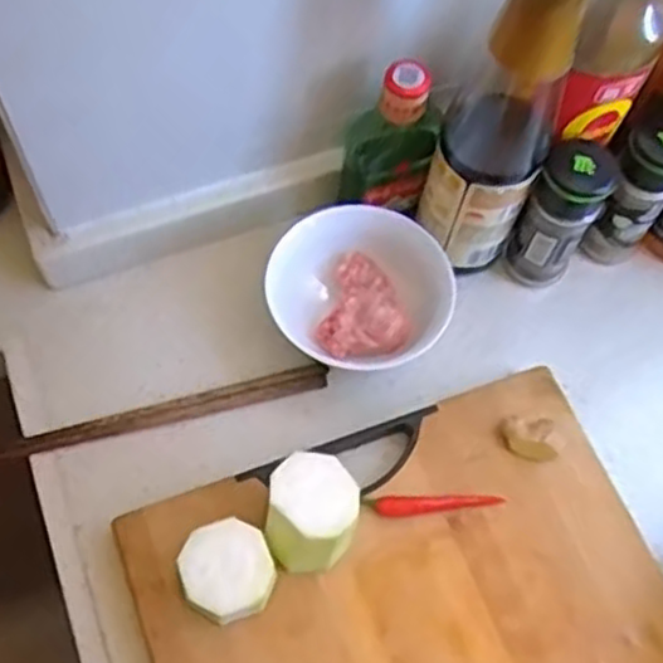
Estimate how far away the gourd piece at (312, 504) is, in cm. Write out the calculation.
Opposite edges: (311, 451), (311, 572)
Physical size ≈ 6.5 cm
Apparent size = 572 − 451 = 121 px
Focal length ≈ 860 px
Distance = focal length × physical size / apparent size = 860 × 6.5 / 121 = 46.2 cm
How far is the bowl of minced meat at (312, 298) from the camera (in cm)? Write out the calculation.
Opposite edges: (263, 288), (456, 288)
Physical size ≈ 12.0 cm
Apparent size = 456 − 263 = 193 px
Distance = focal length × physical size / apparent size = 860 × 12.0 / 193 = 53.5 cm
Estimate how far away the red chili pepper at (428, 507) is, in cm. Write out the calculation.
Opposite edges: (367, 502), (505, 501)
Physical size ≈ 7.7 cm
Apparent size = √((505 − 367)² + (502 − 501)²) = 138 px
Distance = focal length × physical size / apparent size = 860 × 7.7 / 138 = 48.0 cm
